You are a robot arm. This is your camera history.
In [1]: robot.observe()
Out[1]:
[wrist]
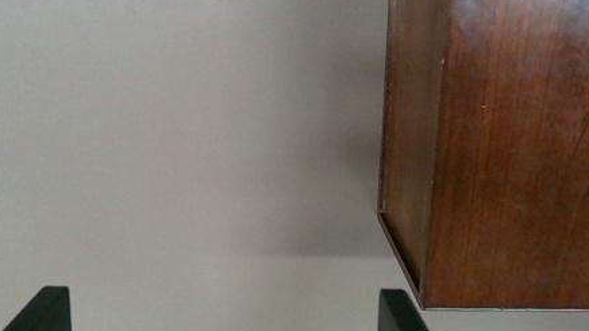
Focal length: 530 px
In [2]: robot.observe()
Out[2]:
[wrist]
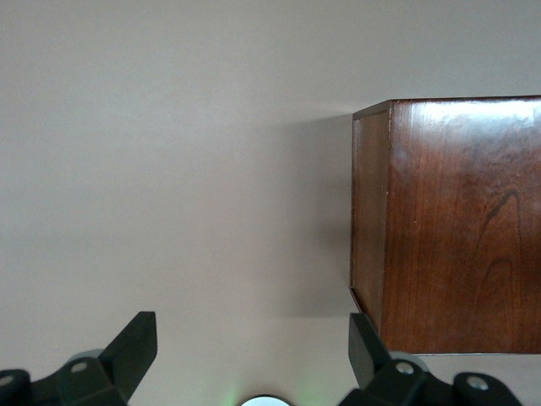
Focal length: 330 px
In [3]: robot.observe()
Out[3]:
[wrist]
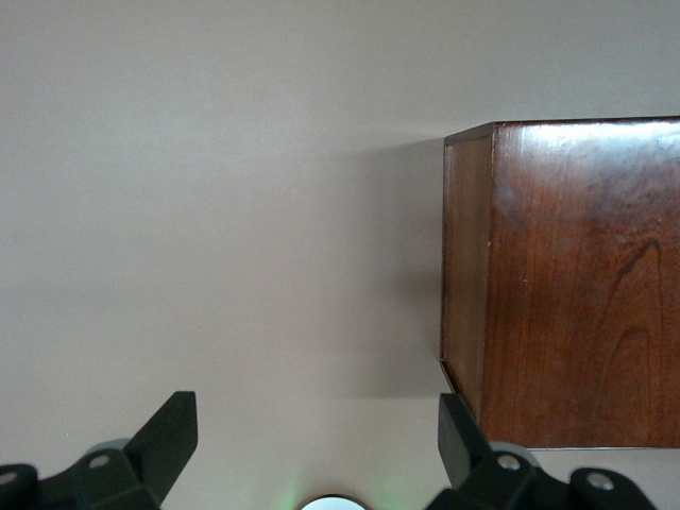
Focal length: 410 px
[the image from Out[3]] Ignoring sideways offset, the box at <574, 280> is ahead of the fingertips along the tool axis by 242 millimetres.
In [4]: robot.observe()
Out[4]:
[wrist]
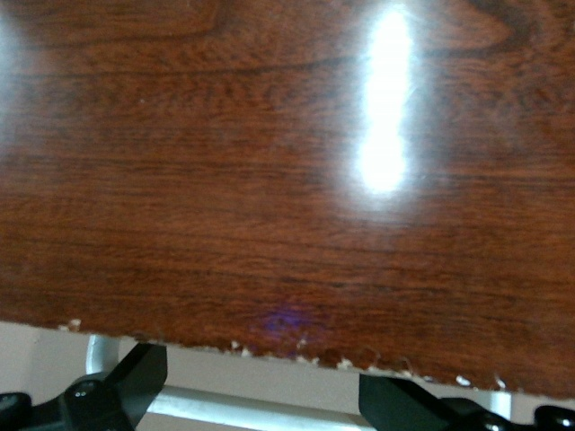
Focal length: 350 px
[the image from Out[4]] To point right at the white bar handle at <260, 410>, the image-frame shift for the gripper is down.
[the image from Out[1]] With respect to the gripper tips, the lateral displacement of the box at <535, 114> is 243 millimetres right.
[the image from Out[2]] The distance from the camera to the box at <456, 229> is 418 millimetres.
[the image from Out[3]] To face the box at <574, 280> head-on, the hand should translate 238 millimetres right and 20 millimetres up.
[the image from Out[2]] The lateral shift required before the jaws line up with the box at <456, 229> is 246 millimetres right.
